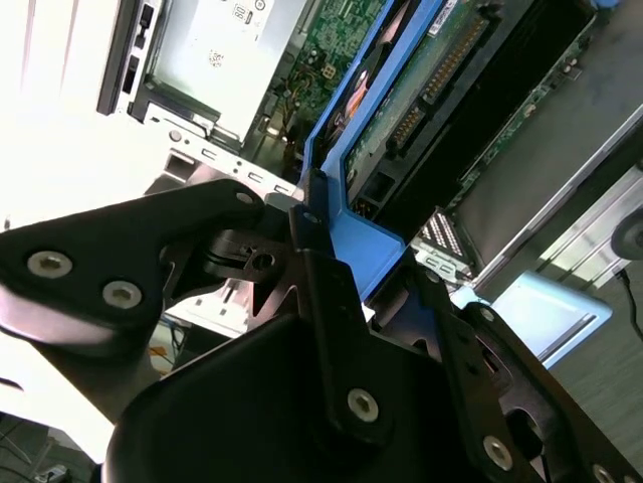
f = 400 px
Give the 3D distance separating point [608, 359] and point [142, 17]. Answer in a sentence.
Measured in 3D, the distance from point [608, 359] to point [142, 17] is 90.0 inches.
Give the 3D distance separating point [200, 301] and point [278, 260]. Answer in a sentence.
Measured in 3D, the distance from point [200, 301] to point [278, 260] is 20.9 inches.
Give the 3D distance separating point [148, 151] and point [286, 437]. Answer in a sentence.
Measured in 3D, the distance from point [148, 151] to point [286, 437] is 19.0 inches.
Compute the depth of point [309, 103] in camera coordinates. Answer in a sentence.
The distance between the camera and point [309, 103] comes out to 16.6 inches.
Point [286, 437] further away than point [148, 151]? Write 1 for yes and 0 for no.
0
